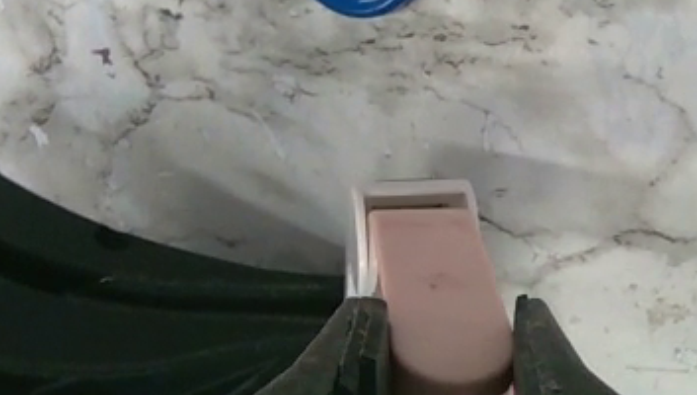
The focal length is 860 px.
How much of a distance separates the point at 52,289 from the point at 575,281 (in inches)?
5.08

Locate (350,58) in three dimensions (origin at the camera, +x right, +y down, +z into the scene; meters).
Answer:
(0.001, -0.036, 0.226)

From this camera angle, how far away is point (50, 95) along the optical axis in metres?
0.29

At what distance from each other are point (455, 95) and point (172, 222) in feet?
0.37

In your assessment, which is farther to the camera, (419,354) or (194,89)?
(194,89)

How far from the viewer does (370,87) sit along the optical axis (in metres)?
0.23

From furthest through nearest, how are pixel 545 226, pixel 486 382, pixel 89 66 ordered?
pixel 89 66 > pixel 545 226 > pixel 486 382

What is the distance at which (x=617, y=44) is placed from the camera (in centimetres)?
18.9

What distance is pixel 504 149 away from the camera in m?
0.21

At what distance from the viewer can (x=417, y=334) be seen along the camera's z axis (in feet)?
0.48

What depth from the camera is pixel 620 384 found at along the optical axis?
231 millimetres

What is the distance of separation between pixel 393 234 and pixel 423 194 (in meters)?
0.02

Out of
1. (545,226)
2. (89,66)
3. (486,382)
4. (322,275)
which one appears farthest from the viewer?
(89,66)

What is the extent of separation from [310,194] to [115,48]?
7.1cm

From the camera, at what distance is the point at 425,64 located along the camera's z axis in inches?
8.49

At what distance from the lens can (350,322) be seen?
12.8 cm

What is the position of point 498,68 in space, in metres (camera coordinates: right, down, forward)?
(0.037, -0.031, 0.206)

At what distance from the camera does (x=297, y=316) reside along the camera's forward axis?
230 millimetres

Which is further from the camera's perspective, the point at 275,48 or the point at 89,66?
the point at 89,66

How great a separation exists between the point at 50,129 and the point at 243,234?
0.242 ft

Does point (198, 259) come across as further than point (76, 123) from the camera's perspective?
No

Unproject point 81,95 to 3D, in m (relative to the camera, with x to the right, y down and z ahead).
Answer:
(-0.080, -0.031, 0.279)
